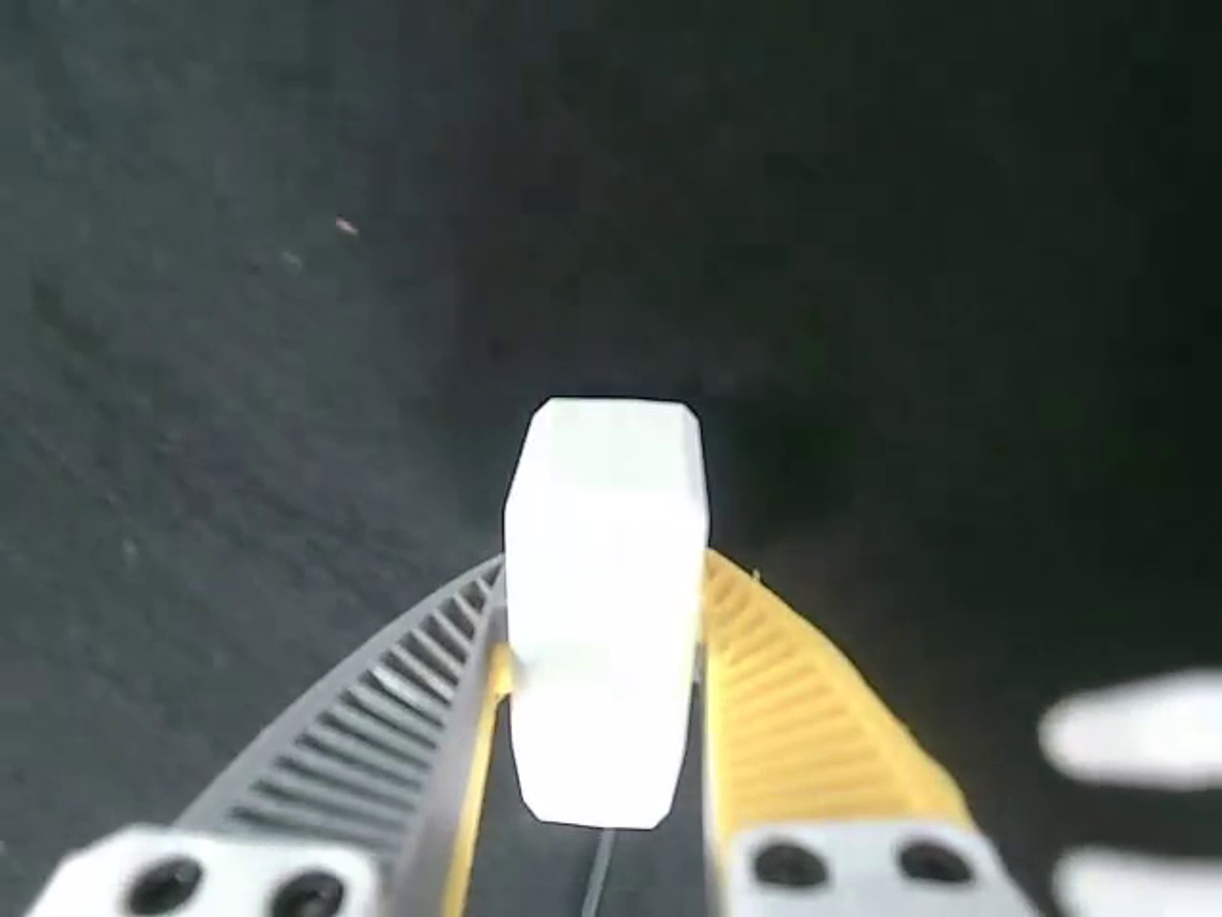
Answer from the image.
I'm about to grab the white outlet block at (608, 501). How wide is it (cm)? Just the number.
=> 2.3
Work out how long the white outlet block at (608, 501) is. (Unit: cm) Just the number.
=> 6.0
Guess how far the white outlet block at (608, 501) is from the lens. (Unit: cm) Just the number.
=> 9.5
